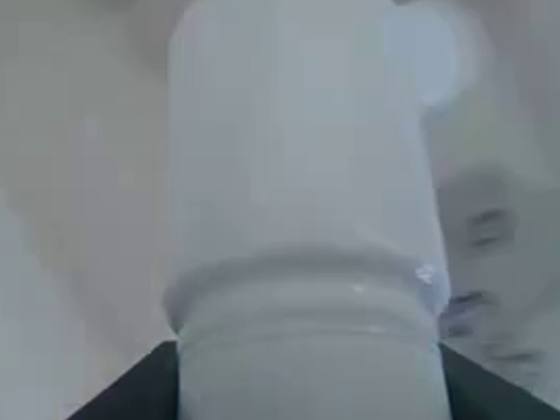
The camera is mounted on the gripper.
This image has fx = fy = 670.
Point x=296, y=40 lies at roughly 9.6 centimeters from the camera.
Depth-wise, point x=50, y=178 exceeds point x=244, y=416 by 26.3 centimeters.
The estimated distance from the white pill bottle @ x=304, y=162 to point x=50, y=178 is 27.7 centimeters.
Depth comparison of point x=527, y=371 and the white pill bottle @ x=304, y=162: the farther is point x=527, y=371.
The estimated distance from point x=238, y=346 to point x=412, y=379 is 2.0 centimeters.
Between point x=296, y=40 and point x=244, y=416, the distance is 5.2 centimeters.
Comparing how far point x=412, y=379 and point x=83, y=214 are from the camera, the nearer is point x=412, y=379.
